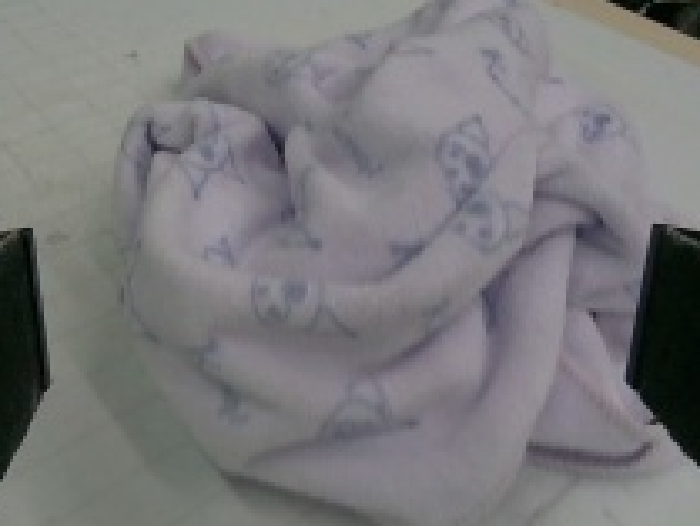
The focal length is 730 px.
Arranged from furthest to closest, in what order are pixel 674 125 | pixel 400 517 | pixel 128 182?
pixel 674 125 → pixel 128 182 → pixel 400 517

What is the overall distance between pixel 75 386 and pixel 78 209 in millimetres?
87

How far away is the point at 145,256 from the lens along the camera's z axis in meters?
0.19

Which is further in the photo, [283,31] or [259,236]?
[283,31]

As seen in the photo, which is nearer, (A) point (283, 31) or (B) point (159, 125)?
(B) point (159, 125)

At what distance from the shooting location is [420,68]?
21.2 cm

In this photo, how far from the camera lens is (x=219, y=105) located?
24.2 cm

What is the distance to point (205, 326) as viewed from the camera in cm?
17.9

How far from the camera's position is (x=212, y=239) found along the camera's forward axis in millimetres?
200

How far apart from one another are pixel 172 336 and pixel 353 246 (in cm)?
5.2

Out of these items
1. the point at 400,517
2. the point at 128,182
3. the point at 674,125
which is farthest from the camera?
the point at 674,125

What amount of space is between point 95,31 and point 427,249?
28.6cm

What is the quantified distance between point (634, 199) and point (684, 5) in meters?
1.65

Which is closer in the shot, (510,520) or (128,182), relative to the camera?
(510,520)

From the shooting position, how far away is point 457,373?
19.7 centimetres

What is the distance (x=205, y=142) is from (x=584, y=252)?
120mm

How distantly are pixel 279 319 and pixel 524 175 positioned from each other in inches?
3.11

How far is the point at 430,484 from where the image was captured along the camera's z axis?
188mm

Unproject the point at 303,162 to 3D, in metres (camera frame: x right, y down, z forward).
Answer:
(-0.014, -0.029, 0.211)

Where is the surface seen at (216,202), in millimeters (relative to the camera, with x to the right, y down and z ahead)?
(-40, -18, 213)

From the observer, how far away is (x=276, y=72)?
0.788ft

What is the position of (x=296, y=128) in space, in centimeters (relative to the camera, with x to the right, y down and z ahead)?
(-1.7, -4.2, 22.5)

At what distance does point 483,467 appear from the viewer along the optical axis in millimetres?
190
